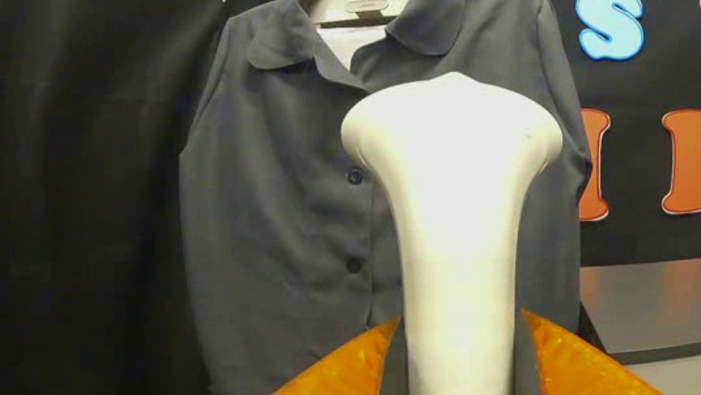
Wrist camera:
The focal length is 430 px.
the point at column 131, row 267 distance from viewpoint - 87.3cm.
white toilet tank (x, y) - Not in frame.
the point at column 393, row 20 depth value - 43.4cm.
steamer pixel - column 455, row 283
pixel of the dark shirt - column 279, row 204
